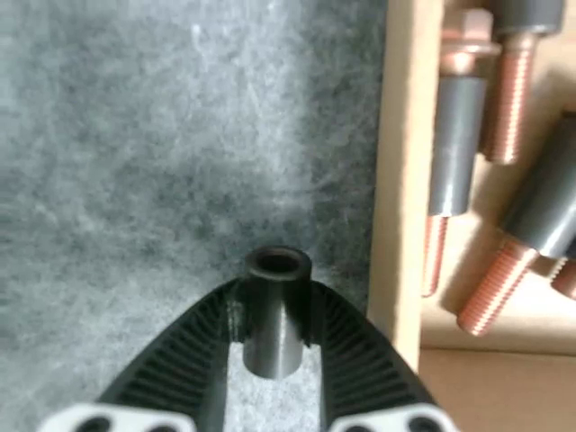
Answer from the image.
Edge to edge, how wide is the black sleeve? About 0.019 m across.
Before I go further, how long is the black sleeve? About 0.038 m, I think.
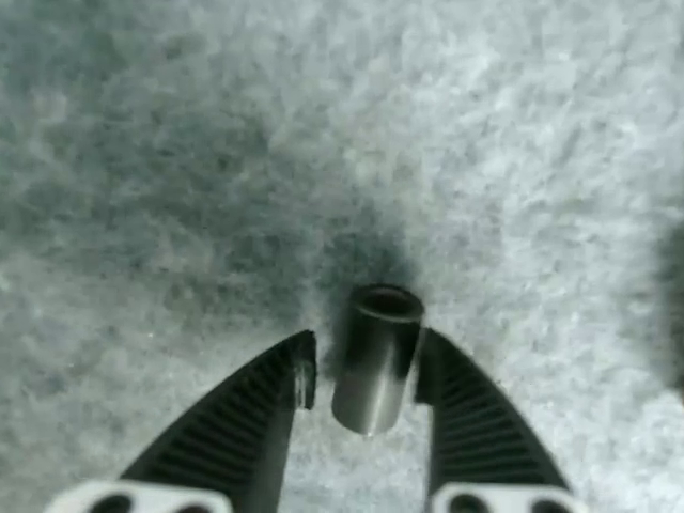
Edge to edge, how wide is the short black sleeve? About 0.016 m across.
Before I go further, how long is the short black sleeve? About 0.037 m, I think.
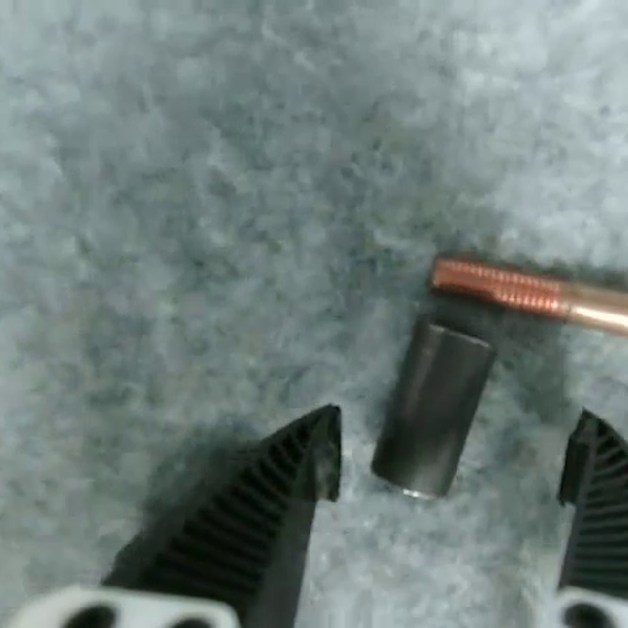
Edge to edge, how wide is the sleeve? About 0.018 m across.
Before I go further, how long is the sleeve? About 0.035 m, I think.
